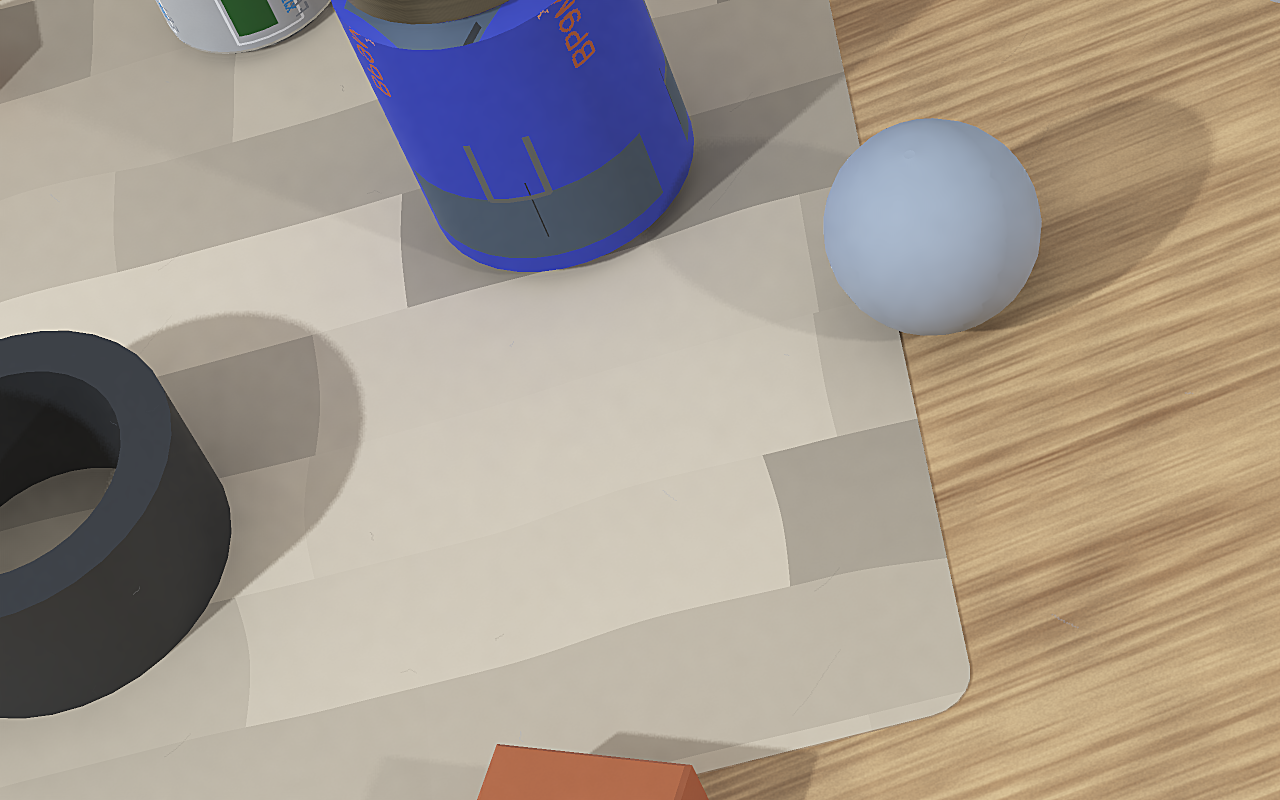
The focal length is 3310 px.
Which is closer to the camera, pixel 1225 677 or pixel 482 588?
pixel 1225 677

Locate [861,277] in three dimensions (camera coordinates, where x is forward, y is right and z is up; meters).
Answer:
(0.930, 0.062, 0.034)

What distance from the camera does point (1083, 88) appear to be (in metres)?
1.008

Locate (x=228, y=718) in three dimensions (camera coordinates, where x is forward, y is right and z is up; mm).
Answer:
(946, -118, -91)

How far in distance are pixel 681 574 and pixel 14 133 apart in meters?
0.331

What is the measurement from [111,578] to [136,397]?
0.060 meters

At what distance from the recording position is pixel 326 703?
3.082 feet

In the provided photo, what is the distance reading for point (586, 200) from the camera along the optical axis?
3.256 ft

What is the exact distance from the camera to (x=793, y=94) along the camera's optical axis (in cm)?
104.0

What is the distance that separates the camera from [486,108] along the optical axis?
3.144 feet

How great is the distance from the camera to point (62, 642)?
942 mm

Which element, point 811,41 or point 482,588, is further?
point 811,41

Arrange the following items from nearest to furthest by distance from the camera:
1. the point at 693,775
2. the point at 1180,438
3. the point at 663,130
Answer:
the point at 693,775 → the point at 1180,438 → the point at 663,130

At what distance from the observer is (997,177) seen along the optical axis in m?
0.924

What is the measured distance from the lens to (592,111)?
972 mm

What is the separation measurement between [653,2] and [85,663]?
0.968 feet

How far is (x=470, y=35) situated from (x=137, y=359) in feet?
0.464

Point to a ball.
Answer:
[932,227]
